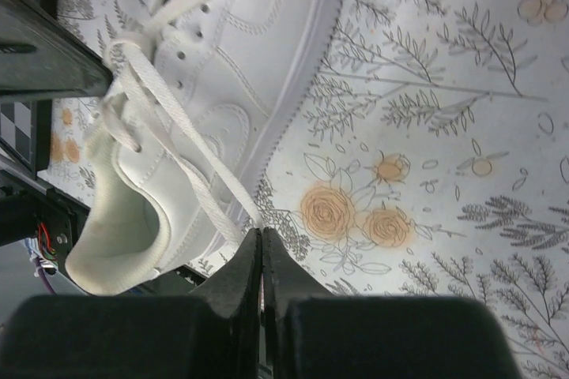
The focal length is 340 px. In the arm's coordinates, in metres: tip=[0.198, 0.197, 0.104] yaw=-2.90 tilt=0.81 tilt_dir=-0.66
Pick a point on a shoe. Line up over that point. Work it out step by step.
Shoe: pixel (199, 103)
Going straight down, the gripper lands at: (344, 187)
Gap right in the picture ≈ -0.053 m
Gap up in the picture ≈ 0.055 m
Picture right, in the arm's axes = (cos(yaw), sin(yaw)) = (cos(-2.90), sin(-2.90)) = (-0.971, -0.239)
Picture up, in the arm's axes = (-sin(yaw), cos(yaw)) = (0.239, -0.971)
Move = gap right * picture right + gap up * picture up = -0.053 * (-0.971, -0.239) + 0.055 * (0.239, -0.971) = (0.065, -0.041) m
New position = tip + move = (0.198, 0.197) + (0.065, -0.041) = (0.263, 0.156) m
Distance to move = sqrt(0.065^2 + (-0.041)^2) = 0.077 m
Already lined up (within 0.02 m)? 0.077 >= 0.02, so no
